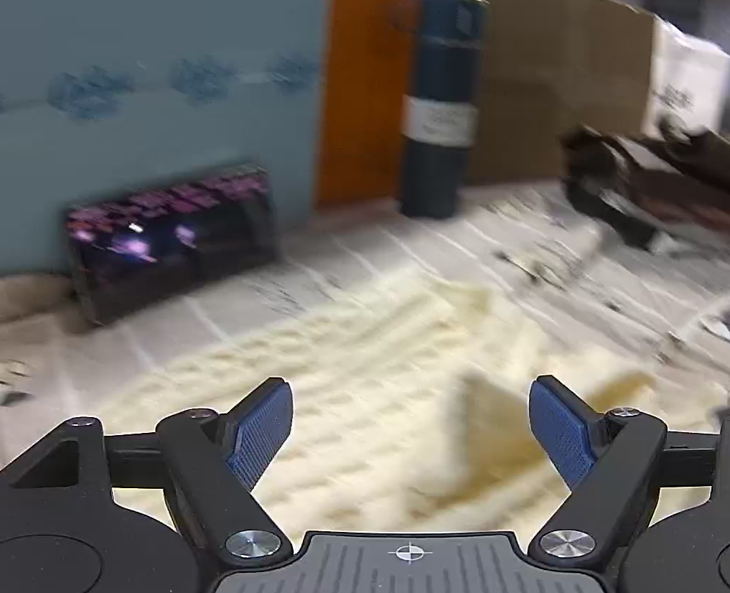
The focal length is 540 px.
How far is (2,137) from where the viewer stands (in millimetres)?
242

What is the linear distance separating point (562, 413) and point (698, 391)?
0.695 ft

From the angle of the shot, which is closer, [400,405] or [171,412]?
[171,412]

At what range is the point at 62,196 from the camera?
286 millimetres

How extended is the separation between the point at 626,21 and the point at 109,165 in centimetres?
73.5

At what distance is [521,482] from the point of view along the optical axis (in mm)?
177

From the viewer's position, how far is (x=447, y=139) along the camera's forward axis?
0.495 m

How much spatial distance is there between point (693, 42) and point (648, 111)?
0.207 meters

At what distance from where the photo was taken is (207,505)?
0.072m

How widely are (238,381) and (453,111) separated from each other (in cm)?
35.7

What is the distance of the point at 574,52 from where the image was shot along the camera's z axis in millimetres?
635

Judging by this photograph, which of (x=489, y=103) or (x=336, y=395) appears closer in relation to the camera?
(x=336, y=395)

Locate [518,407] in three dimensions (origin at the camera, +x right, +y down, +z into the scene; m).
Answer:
(0.049, 0.037, 0.168)

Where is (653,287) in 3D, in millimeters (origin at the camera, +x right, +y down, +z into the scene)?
(236, -5, 396)

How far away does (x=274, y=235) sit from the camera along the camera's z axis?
1.347ft

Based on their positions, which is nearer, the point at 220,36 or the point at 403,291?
the point at 403,291

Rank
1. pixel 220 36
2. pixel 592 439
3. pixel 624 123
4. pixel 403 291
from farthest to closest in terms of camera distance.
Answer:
pixel 624 123 → pixel 220 36 → pixel 403 291 → pixel 592 439

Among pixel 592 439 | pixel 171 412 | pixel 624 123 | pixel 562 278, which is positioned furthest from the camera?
pixel 624 123

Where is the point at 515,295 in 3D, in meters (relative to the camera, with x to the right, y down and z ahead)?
(0.103, 0.000, 0.358)

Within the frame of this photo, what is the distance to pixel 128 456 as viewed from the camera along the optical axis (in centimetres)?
9.4

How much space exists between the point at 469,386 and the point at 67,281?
0.865 feet

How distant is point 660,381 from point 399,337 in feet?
0.514

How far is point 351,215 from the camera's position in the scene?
1.684ft
